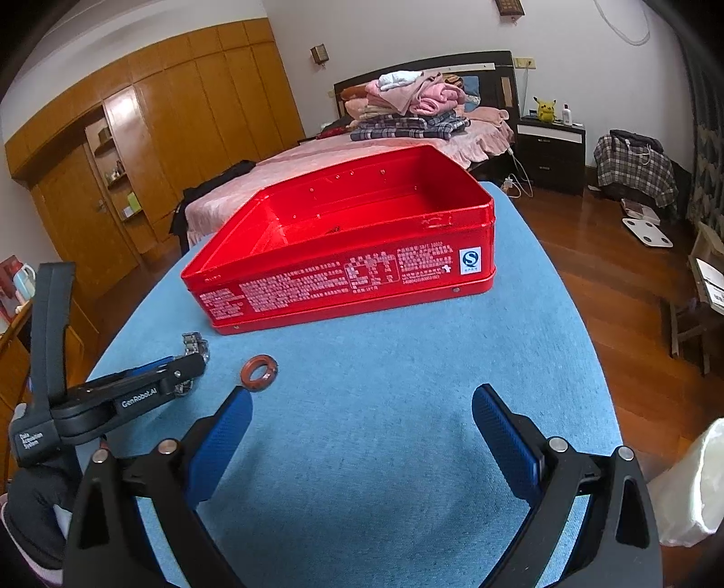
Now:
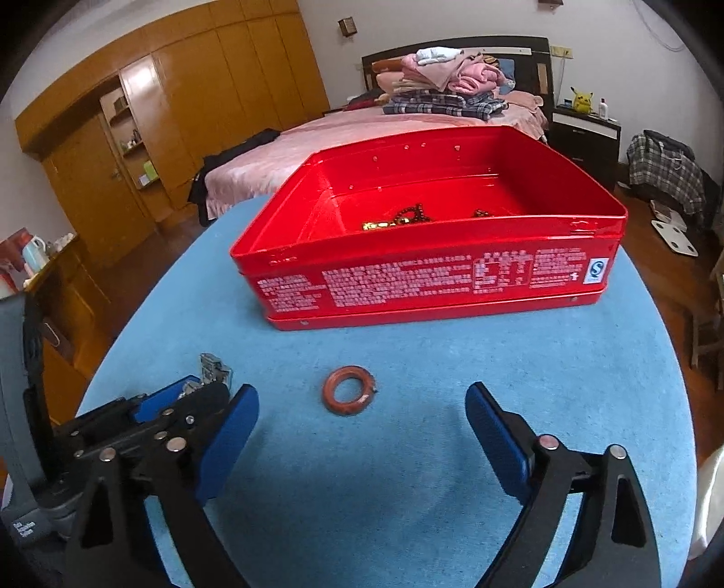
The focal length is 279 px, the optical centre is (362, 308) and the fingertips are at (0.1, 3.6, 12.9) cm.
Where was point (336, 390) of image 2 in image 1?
[251, 374]
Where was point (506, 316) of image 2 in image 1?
[391, 311]
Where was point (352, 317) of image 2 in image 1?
[266, 320]
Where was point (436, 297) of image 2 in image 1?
[324, 299]
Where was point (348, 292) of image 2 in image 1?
[260, 299]
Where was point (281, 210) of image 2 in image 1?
[229, 238]
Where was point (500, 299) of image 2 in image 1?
[378, 296]
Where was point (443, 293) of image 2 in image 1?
[328, 295]
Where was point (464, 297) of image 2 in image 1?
[347, 297]
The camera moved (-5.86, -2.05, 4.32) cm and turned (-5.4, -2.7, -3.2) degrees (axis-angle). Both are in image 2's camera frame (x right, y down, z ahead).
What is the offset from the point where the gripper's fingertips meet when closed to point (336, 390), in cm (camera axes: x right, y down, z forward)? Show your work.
In image 1: (251, 374)
Lens distortion: too large to triangulate
Estimated depth ~ 15.1 cm
Right of the camera ~ -1.4 cm
Down from the camera ~ 4.6 cm
From the fingertips = (right, down, depth) - fingertips = (-1.4, 4.6, 15.1) - (0.1, 3.6, 12.9) = (-1.5, 1.0, 2.2) cm
Between the fingers? no
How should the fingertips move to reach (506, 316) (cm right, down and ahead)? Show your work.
In image 1: (391, 311)
Lens distortion: too large to triangulate
Estimated depth ~ 15.6 cm
Right of the camera ~ 8.9 cm
Down from the camera ~ 0.5 cm
From the fingertips = (right, down, depth) - fingertips = (8.9, 0.5, 15.6) - (0.1, 3.6, 12.9) = (8.8, -3.1, 2.7) cm
Between the fingers? no
